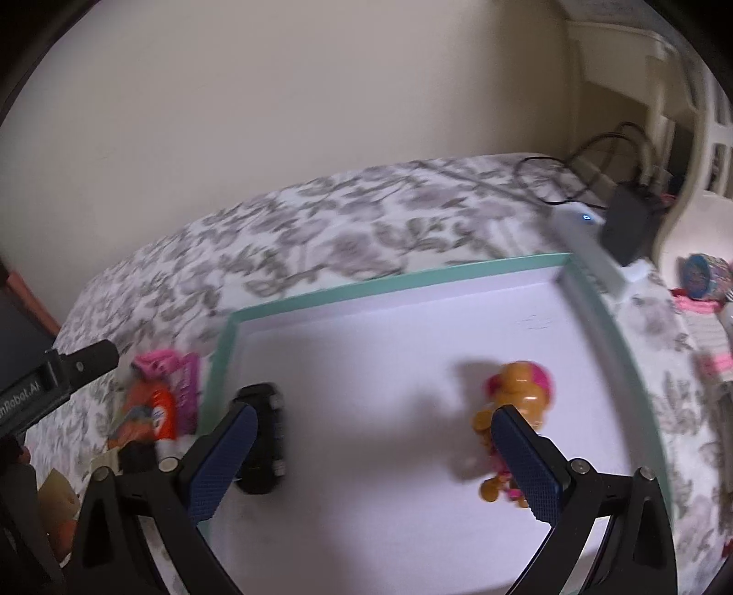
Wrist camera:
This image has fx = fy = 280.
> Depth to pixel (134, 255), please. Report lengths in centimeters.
About 49.3 cm.
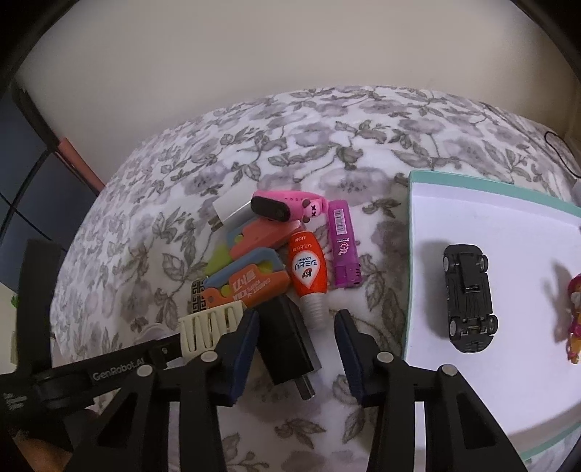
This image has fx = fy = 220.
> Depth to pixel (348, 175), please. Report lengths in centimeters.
About 22.1 cm.
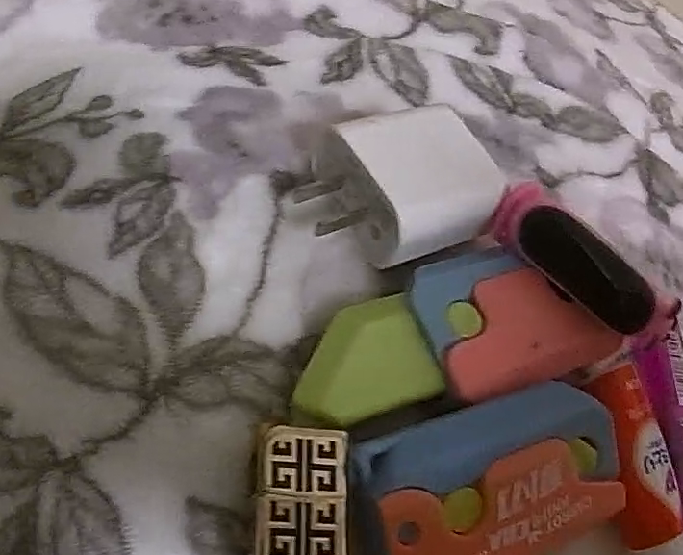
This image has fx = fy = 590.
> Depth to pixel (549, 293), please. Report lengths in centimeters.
About 16.2 cm.
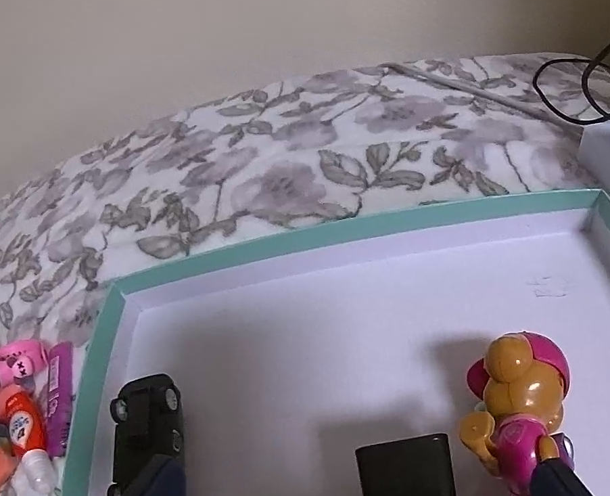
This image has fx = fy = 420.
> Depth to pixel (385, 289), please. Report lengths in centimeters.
About 21.3 cm.
